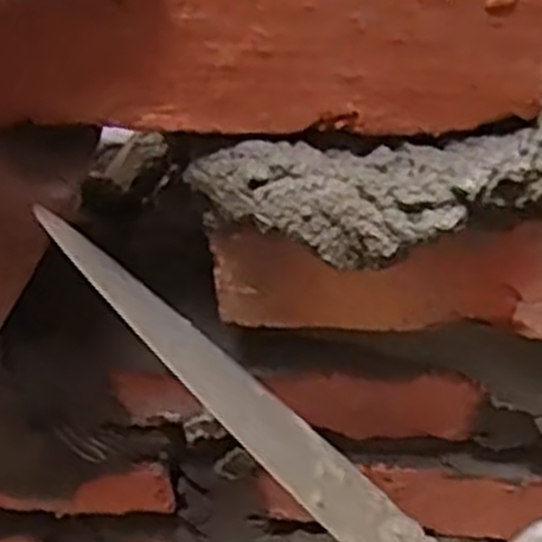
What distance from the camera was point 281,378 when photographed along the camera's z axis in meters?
0.353

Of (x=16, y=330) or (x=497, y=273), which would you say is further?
(x=16, y=330)

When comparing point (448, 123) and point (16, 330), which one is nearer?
point (448, 123)

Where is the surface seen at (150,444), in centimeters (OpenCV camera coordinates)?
(-5.1, 7.3, 39.2)

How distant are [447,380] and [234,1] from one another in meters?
0.163

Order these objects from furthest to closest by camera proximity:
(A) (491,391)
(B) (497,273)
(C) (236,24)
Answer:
(A) (491,391), (B) (497,273), (C) (236,24)

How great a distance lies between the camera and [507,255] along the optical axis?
0.296 metres

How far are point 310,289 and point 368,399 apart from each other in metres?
0.064

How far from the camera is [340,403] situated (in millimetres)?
361

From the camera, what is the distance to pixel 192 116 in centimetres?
27.5

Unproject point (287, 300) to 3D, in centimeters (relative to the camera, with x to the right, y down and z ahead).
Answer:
(0.6, 1.0, 31.9)

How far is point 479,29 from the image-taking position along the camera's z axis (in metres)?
0.251

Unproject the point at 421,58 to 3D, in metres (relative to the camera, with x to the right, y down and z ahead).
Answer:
(0.041, -0.058, 0.258)

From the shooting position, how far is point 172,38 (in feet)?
0.849

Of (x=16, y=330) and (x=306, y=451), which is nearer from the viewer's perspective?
(x=306, y=451)

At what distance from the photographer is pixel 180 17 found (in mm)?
254

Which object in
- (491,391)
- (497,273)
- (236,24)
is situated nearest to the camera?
(236,24)

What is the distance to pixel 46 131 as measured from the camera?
0.958 feet

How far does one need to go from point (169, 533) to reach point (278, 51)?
26.6 cm

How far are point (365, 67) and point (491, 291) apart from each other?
90 mm

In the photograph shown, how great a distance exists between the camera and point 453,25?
0.251 meters

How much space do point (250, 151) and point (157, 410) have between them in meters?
0.143
